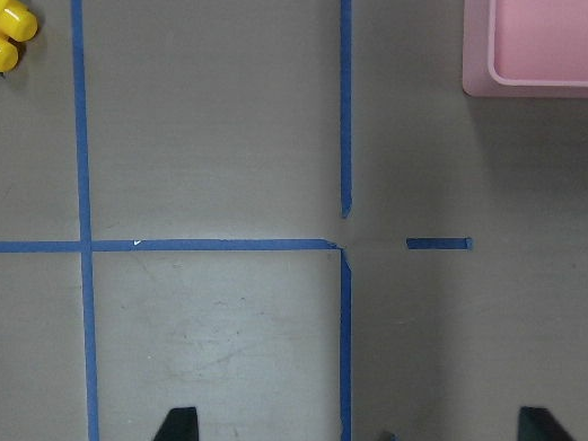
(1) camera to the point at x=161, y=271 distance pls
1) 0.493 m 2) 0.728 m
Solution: 1
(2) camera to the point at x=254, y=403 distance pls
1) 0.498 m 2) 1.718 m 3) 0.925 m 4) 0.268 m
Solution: 1
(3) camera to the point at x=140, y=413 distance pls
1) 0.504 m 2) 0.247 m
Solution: 1
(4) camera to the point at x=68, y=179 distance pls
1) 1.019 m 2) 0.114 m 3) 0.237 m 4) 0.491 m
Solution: 4
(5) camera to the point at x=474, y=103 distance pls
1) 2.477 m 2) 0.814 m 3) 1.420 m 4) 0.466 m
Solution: 4
